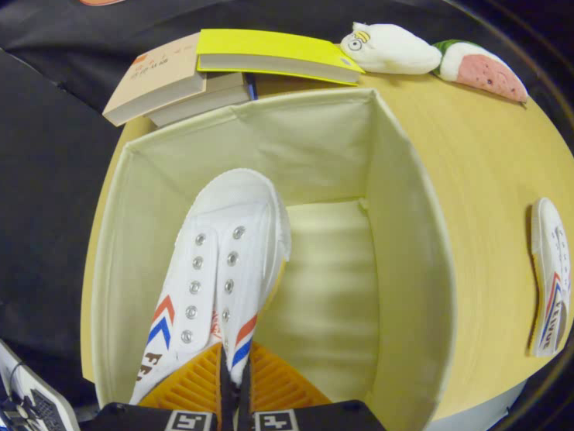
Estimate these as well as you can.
| camera depth of the tan-covered book at 155,76 | 10.5 in |
| depth at the surface at 142,212 | 6.2 in |
| range to the surface at 383,260 | 8.2 in |
| the open cream fabric storage box at 415,267 vs the surface at 48,339 farther | the surface at 48,339 |
| the surface at 204,75 depth value | 11.0 in |
| depth of the surface at 362,218 | 10.2 in |
